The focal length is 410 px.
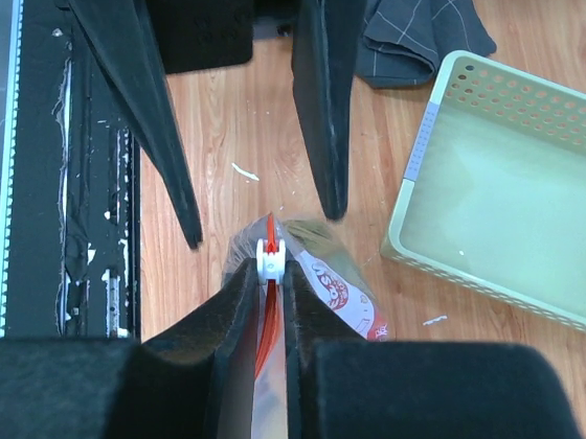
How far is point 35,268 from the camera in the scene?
0.400m

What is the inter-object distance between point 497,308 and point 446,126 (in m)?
0.204

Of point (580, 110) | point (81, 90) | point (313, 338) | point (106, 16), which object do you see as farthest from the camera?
point (81, 90)

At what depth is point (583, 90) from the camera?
1.582 feet

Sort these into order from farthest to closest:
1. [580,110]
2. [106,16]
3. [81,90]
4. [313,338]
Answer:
1. [81,90]
2. [580,110]
3. [106,16]
4. [313,338]

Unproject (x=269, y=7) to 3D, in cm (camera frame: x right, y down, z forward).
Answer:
(-0.9, -7.8, 14.9)

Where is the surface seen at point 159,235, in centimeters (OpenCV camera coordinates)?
(-13.7, 1.7, 41.6)

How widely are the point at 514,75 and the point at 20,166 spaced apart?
50.5 centimetres

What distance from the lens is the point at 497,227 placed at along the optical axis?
437 millimetres

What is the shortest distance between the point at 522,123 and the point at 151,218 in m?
0.414

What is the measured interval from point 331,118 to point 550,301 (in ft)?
1.335

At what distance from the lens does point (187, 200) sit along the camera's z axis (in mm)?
128

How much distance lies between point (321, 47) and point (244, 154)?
0.324 metres

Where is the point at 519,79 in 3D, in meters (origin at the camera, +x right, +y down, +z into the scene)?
(0.218, -0.134, 0.389)

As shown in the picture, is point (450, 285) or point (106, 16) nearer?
point (106, 16)

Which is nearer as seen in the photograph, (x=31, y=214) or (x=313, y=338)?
(x=313, y=338)

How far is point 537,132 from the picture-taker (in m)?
0.449

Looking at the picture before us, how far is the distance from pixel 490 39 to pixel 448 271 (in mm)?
312

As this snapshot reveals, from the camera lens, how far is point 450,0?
0.473m

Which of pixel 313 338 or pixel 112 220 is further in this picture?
pixel 112 220

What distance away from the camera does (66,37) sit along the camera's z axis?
45.3cm

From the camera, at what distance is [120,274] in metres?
0.407

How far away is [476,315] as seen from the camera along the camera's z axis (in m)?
0.419
